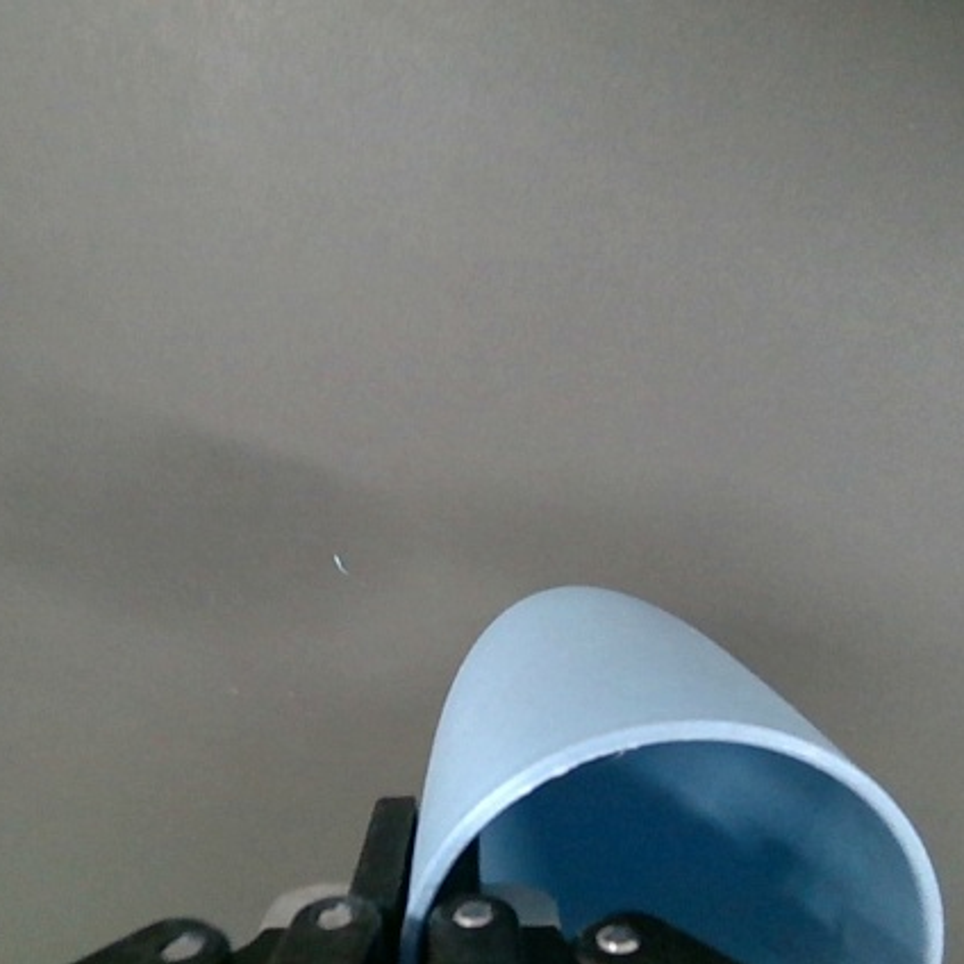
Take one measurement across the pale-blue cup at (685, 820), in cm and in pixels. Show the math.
Physical span ≈ 7.0 cm
Edge pixels: (420, 819), (908, 821)
Span in the image = √((908 - 420)² + (821 - 819)²) = 488 px
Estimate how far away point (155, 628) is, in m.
0.376
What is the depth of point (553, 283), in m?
0.328
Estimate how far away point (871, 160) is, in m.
0.312
